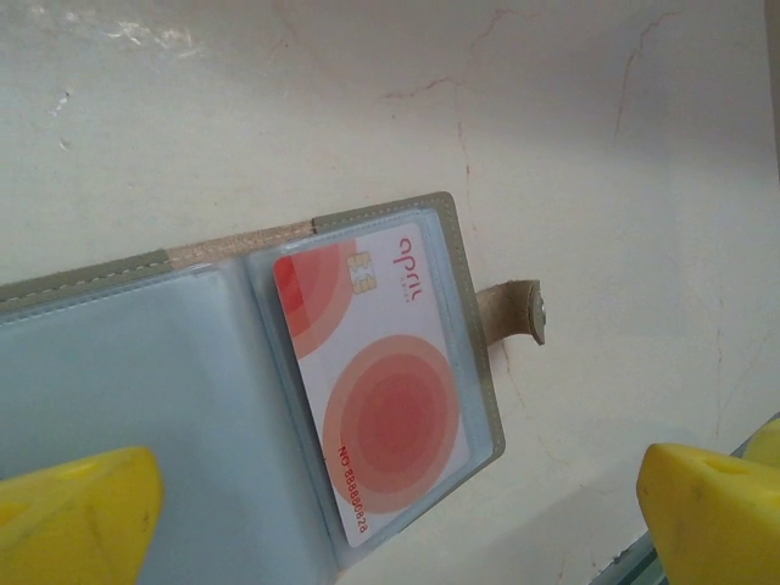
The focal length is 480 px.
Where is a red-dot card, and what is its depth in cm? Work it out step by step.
Location: (358, 299)
Edges: (344, 241), (413, 502)
Span in pixels = √((413 - 344)² + (502 - 241)²) = 270 px
Real span ≈ 8.5 cm
Distance = focal length × real span / span in pixels = 480 × 8.5 / 270 = 15.1 cm
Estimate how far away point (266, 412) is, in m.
0.12
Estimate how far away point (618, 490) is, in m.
0.25
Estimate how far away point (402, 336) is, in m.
0.15
